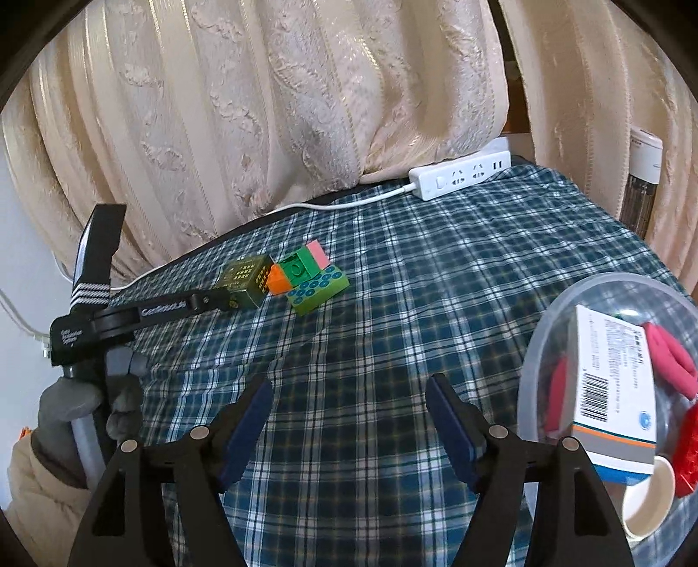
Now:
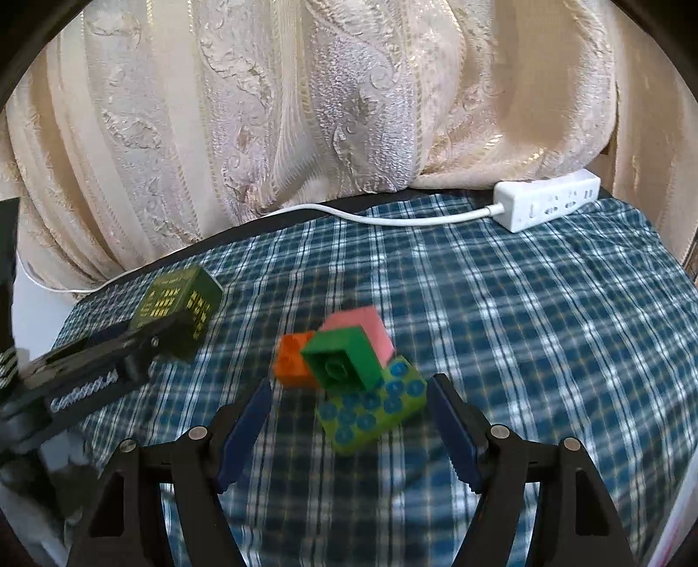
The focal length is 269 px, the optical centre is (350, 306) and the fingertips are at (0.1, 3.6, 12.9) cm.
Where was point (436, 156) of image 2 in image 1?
[375, 160]
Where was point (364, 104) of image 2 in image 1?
[316, 134]
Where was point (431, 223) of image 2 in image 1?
[368, 201]
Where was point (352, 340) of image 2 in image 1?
[302, 253]
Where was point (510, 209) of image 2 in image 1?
[418, 185]
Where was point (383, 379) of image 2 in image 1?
[322, 275]
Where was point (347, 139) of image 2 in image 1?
[311, 157]
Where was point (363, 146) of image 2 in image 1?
[321, 160]
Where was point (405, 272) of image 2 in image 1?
[347, 232]
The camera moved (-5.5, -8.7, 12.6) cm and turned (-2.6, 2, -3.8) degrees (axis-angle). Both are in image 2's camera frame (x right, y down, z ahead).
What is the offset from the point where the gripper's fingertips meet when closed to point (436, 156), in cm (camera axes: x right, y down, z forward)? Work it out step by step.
In image 1: (375, 160)
Lens distortion: too large to triangulate
Depth by eye: about 25.8 cm
Right of the camera: about 9.6 cm
Down from the camera: about -16.9 cm
Offset = (right, down, depth) - fingertips = (9.6, -16.9, 25.8) - (0.1, 3.6, 12.9) = (9.5, -20.5, 12.9) cm
Is that point where the fingertips would close? no
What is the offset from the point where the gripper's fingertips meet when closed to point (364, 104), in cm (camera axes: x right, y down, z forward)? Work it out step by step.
In image 1: (316, 134)
Lens distortion: too large to triangulate
Depth by eye: about 18.5 cm
Right of the camera: about 1.2 cm
Down from the camera: about -17.5 cm
Offset = (right, down, depth) - fingertips = (1.2, -17.5, 18.5) - (0.1, 3.6, 12.9) = (1.1, -21.1, 5.6) cm
Is that point where the fingertips would close? no
